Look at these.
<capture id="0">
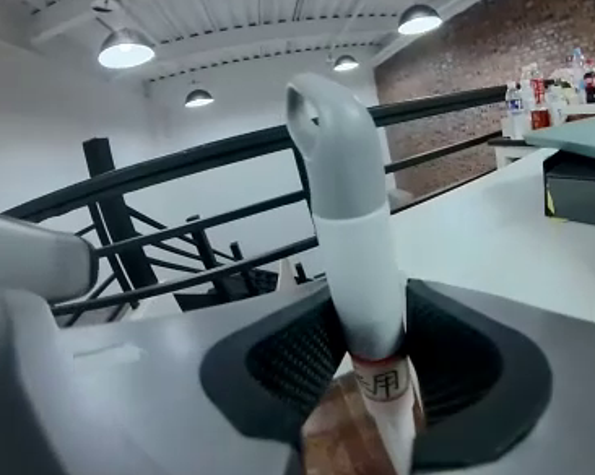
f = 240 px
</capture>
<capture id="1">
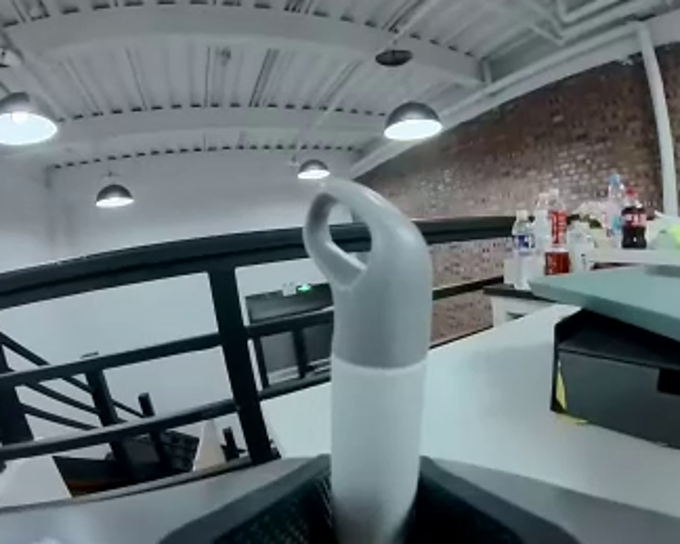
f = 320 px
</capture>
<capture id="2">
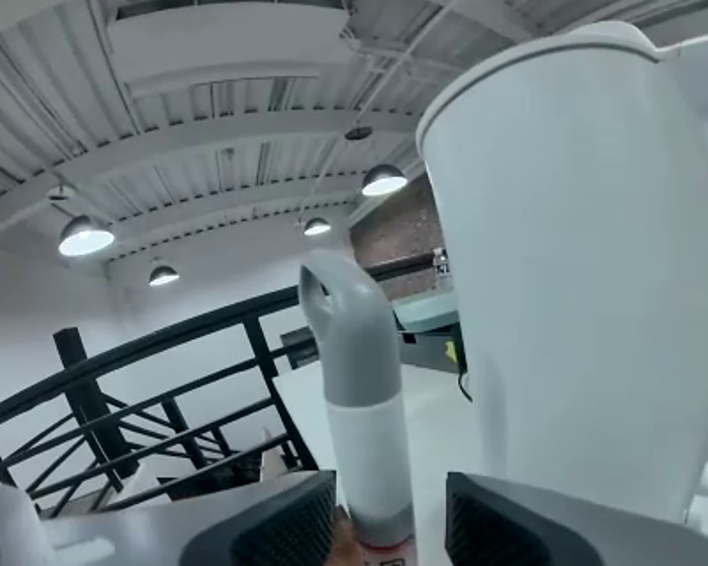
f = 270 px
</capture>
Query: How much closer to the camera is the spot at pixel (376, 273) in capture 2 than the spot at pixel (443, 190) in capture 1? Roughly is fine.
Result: 2.9 metres
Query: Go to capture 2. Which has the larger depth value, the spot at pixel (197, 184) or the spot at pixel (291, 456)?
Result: the spot at pixel (291, 456)
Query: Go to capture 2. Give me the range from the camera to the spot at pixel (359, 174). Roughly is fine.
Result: 5.3 metres
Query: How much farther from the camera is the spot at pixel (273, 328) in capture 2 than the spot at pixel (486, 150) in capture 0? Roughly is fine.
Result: 3.3 metres
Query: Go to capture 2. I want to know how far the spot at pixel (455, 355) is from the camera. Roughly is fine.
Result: 0.3 metres
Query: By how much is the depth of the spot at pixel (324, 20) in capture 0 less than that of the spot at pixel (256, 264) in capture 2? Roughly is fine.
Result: 2.7 metres
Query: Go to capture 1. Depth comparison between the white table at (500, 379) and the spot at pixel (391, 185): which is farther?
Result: the spot at pixel (391, 185)
